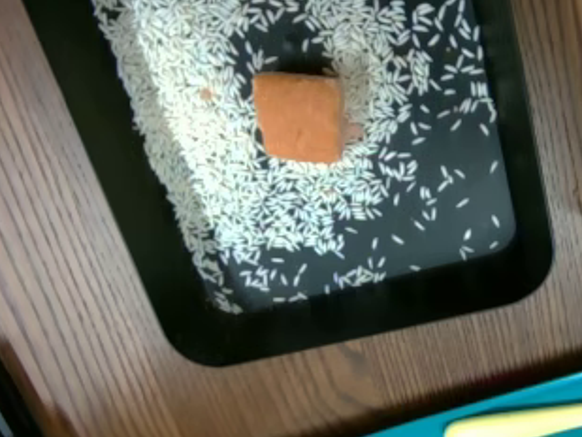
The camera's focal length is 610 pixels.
Prompt: Not the pixel distance, the real one: how far is the point at (55, 181) from the point at (449, 91)?
(1) 14.1 cm
(2) 6.8 cm
(3) 20.3 cm
(4) 9.8 cm
Response: 3

Prompt: Which has the larger distance to the camera, the point at (55, 181) or the point at (417, 70)?
(1) the point at (55, 181)
(2) the point at (417, 70)
Response: 1

Prompt: Is the distance from the camera to the point at (415, 413) smaller than the distance from the camera to the point at (449, 91)?
(1) No
(2) Yes
Response: 1

Prompt: Work out how far the point at (460, 238) is from the camera's viewpoint.
(1) 30.0 cm
(2) 51.6 cm
Response: 1

